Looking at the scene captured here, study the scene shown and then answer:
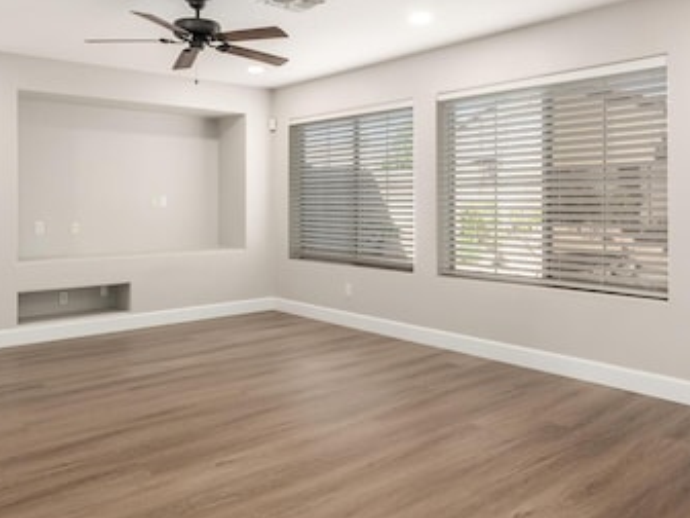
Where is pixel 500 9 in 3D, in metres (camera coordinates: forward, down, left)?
(4.35, -1.77, -1.10)

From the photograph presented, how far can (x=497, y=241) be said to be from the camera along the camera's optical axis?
5.21 metres

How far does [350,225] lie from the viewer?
6657mm

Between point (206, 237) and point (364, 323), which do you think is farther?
point (206, 237)

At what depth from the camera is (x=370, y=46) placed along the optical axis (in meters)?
5.41

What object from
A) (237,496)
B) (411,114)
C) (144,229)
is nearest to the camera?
(237,496)

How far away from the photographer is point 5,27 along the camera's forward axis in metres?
4.80

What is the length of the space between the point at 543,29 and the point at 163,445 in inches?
152

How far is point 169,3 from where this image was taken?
4.17 meters

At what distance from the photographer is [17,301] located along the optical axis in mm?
5966

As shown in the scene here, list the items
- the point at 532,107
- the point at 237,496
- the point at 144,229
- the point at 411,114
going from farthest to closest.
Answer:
the point at 144,229 → the point at 411,114 → the point at 532,107 → the point at 237,496

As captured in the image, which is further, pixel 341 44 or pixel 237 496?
pixel 341 44

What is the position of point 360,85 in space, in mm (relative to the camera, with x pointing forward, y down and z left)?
(6267, -1761, -159)

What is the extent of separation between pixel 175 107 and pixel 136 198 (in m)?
1.10

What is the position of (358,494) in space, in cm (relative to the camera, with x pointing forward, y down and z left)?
(290, 102, -6)

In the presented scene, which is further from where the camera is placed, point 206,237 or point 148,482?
point 206,237

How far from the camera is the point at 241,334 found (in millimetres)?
6239

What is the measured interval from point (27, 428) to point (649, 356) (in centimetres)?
387

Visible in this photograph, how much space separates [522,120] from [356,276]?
2.37m

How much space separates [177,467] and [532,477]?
1686 millimetres

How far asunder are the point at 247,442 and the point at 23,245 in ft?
13.3

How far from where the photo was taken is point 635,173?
427 centimetres

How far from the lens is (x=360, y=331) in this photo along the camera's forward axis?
6.30 m
